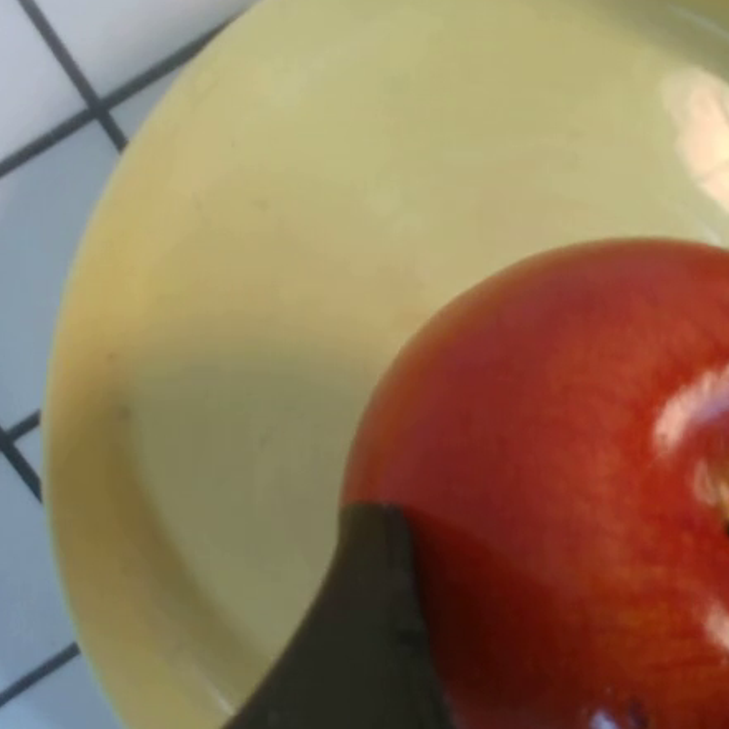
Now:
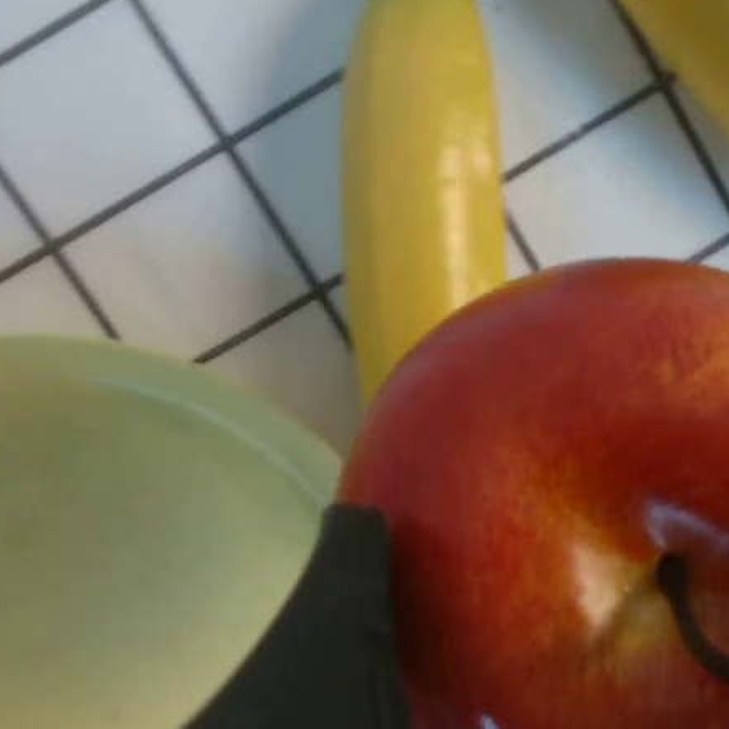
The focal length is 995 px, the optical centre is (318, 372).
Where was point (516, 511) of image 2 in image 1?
moved
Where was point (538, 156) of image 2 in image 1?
out of view
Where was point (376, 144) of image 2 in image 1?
out of view
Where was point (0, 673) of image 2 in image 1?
hidden
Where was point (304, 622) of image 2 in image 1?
on the gripper
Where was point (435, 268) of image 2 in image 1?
out of view
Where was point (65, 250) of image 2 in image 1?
out of view
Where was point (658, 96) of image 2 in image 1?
out of view
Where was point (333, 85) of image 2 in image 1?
out of view
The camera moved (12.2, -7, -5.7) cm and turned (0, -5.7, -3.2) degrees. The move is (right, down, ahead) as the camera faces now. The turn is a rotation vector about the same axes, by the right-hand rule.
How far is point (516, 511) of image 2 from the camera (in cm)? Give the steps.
In image 1: it moved, so can't triangulate
Estimated depth ≈ 9.9 cm
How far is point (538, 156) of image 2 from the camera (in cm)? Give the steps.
In image 1: out of view, so can't triangulate
Estimated depth ≈ 24.9 cm
